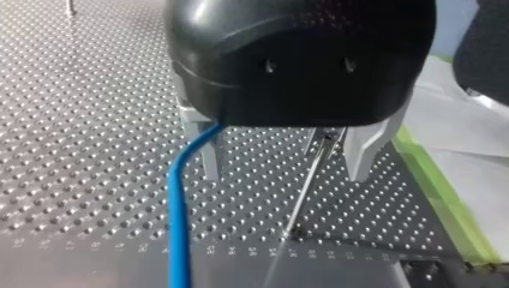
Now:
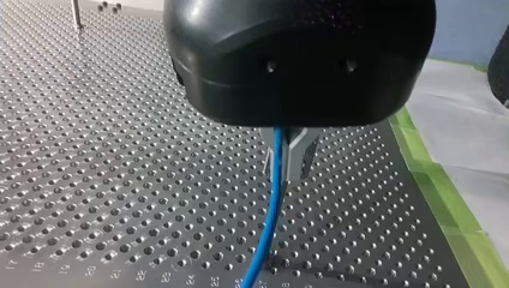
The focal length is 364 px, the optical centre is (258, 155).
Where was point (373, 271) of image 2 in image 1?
[380, 238]
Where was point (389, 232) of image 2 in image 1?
[388, 205]
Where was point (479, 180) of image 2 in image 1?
[455, 159]
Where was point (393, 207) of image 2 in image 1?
[388, 183]
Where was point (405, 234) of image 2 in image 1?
[401, 206]
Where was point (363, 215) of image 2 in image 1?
[365, 191]
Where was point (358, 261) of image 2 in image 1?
[366, 229]
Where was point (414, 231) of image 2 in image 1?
[408, 203]
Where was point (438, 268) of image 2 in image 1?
[430, 233]
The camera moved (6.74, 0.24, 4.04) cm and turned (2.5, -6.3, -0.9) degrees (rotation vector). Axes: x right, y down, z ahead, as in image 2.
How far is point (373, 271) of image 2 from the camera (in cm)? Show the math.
Match in image 1: (380, 238)
Lens distortion: small
Without the rotation = (380, 238) rotated by (-2.5, 6.3, 0.9) degrees = (427, 261)
Shift in x = 427 − 373 = 54 px
Pixels from centre = 427 − 258 = 169 px
Depth = (focal length × move right − pixels from centre × move ahead) ÷ shift = (364 × 6.74 − 169 × 4.04) ÷ 54 = (2453.36 − 682.76) ÷ 54 = 1770.6 ÷ 54 = 32.8 cm
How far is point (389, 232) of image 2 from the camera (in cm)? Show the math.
Match in image 1: (388, 205)
Lens distortion: small
Without the rotation = (388, 205) rotated by (-2.5, 6.3, 0.9) degrees = (435, 227)
Shift in x = 435 − 389 = 46 px
Pixels from centre = 435 − 258 = 177 px
Depth = (focal length × move right − pixels from centre × move ahead) ÷ shift = (364 × 6.74 − 177 × 4.04) ÷ 46 = (2453.36 − 715.08) ÷ 46 = 1738.28 ÷ 46 = 37.8 cm
